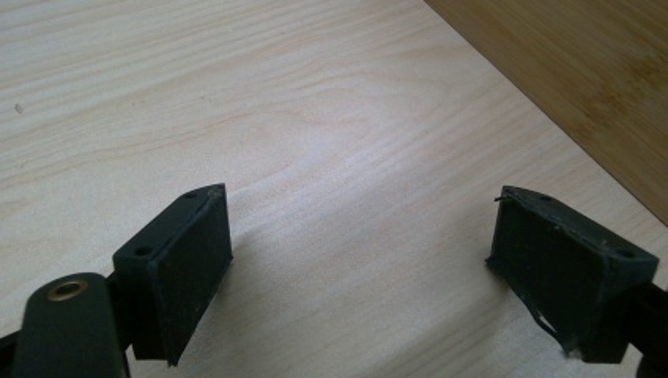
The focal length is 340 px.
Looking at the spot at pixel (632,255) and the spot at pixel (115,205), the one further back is the spot at pixel (115,205).
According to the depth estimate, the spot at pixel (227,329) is 9 centimetres from the camera.
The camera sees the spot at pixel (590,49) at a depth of 10 centimetres.
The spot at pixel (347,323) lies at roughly 9 centimetres from the camera.
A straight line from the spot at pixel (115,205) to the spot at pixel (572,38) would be 15 centimetres long.
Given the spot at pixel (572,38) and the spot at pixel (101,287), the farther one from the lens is the spot at pixel (572,38).
